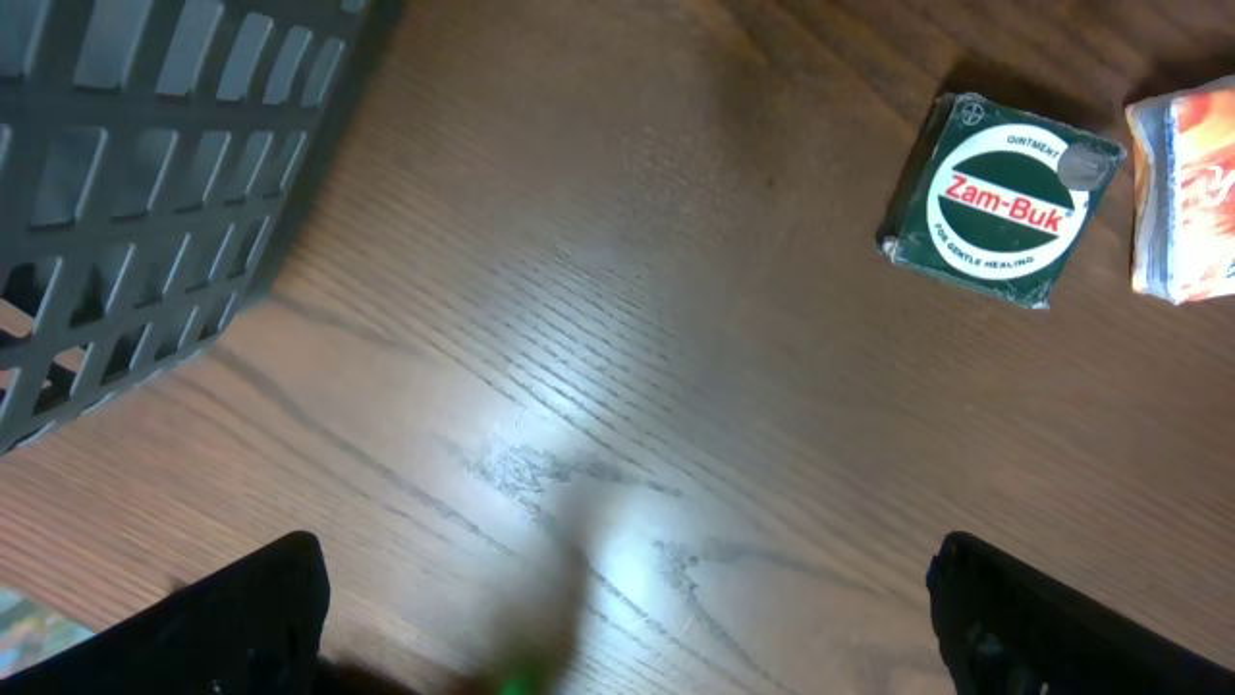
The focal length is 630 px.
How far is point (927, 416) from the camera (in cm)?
27.7
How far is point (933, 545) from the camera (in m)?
0.29
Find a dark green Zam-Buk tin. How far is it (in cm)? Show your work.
Pixel: (992, 209)
Edge pixels: (970, 288), (1029, 115)
Apparent size = √((1029 - 970)² + (288 - 115)²) = 183 px
Physical size ≈ 6.4 cm
Depth = focal length × physical size / apparent size = 630 × 6.4 / 183 = 22.0 cm
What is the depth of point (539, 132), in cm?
26.8
